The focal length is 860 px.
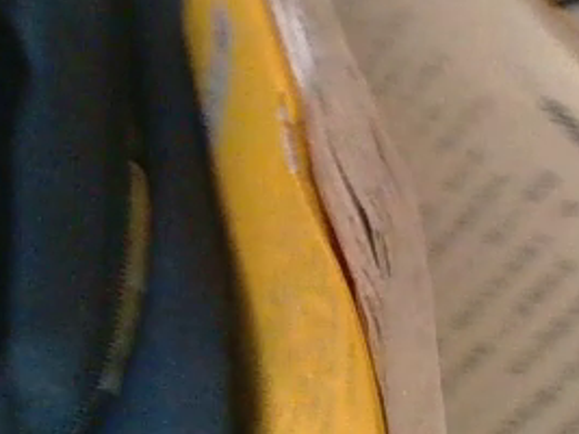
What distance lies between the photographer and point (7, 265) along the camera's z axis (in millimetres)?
227

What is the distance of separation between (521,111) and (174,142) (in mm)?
87

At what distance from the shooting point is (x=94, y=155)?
0.710ft

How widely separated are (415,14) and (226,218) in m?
0.070

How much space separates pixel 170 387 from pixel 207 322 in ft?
0.057

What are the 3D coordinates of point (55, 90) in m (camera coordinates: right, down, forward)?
(-0.057, -0.031, 0.221)

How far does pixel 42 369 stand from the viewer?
20.2 centimetres

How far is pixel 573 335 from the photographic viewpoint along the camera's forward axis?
0.173 m

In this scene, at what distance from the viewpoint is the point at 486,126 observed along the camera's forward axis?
7.59 inches

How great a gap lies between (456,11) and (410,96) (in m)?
0.023

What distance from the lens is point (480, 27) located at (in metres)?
0.197

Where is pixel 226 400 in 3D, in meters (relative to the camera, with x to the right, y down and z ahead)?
(-0.014, 0.043, 0.203)

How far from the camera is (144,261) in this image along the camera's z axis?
213 millimetres

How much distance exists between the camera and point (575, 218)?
0.575 ft

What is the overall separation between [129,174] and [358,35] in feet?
0.224

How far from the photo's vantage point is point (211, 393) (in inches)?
7.91

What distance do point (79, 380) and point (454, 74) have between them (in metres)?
0.111

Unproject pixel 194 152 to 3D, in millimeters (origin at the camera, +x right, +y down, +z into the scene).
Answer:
(-24, -16, 224)
